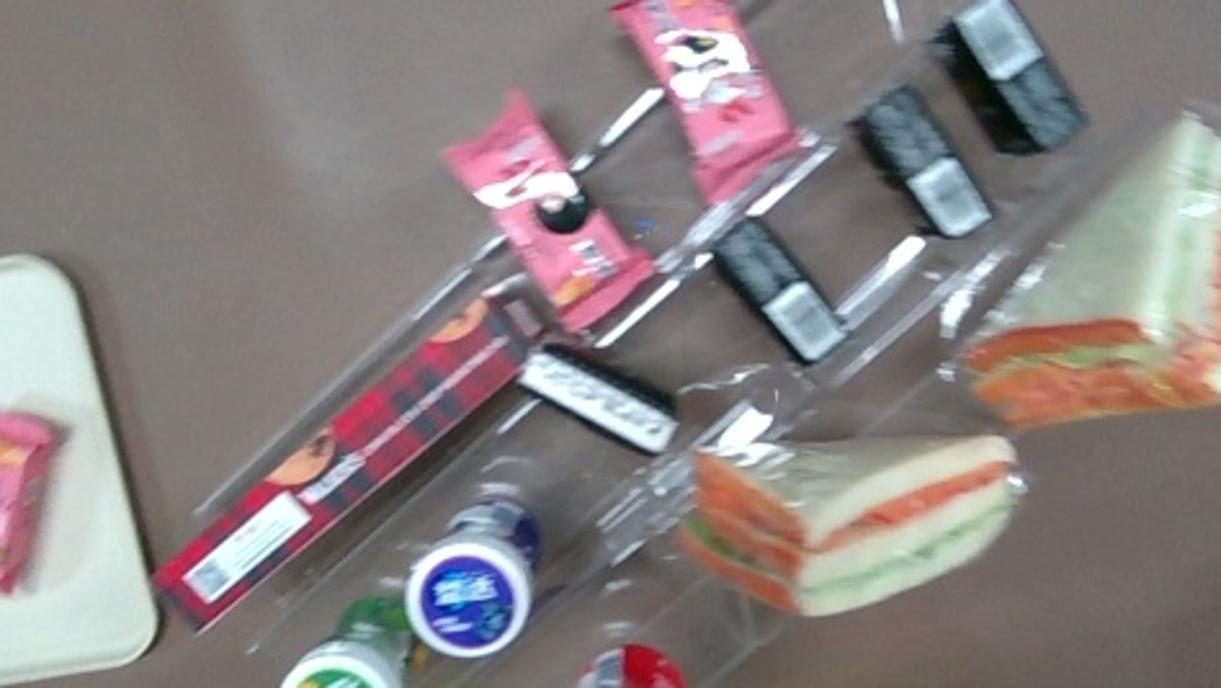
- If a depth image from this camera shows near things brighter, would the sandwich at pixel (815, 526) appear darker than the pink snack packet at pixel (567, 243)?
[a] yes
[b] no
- [b]
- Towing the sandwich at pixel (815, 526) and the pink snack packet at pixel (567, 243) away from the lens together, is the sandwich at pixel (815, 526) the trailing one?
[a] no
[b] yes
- [b]
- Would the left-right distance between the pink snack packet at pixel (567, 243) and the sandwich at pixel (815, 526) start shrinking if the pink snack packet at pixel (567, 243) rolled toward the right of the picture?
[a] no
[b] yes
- [b]
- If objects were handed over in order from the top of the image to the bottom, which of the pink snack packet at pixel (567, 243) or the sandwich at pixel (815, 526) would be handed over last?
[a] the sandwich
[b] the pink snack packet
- [a]
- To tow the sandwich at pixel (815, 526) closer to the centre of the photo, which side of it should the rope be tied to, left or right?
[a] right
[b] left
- [b]
